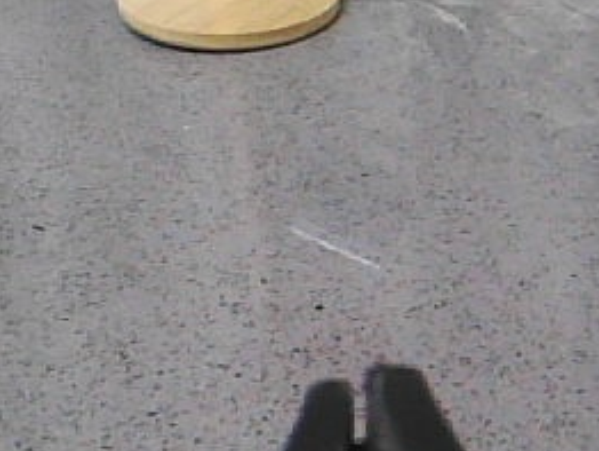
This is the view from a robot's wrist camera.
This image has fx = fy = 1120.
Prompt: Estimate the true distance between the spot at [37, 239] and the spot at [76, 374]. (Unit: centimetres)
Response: 8.7 cm

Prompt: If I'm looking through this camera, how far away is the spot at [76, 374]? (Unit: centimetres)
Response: 37.2 cm

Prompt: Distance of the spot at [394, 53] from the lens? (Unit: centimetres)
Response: 58.3 cm

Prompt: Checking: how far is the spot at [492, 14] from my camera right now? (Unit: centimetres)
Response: 62.5 cm

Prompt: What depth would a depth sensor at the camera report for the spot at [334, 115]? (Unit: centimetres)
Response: 52.6 cm

